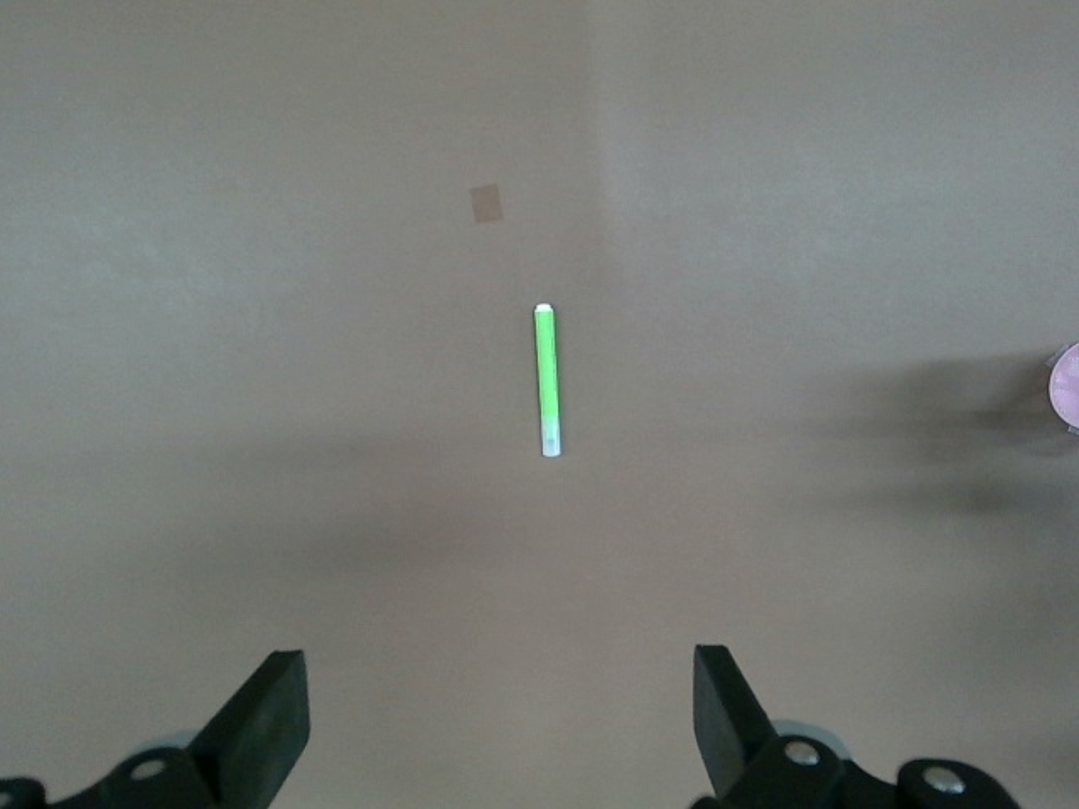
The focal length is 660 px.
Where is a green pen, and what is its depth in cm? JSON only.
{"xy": [545, 312], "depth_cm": 56.3}
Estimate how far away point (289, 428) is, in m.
0.587
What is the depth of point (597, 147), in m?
0.544
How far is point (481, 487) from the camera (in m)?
0.591
